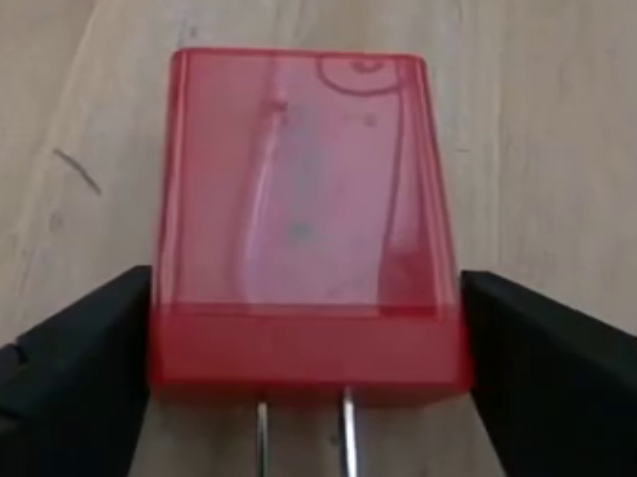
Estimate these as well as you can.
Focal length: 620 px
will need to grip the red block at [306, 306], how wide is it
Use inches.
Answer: 1.7 in.
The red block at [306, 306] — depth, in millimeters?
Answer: 87 mm.
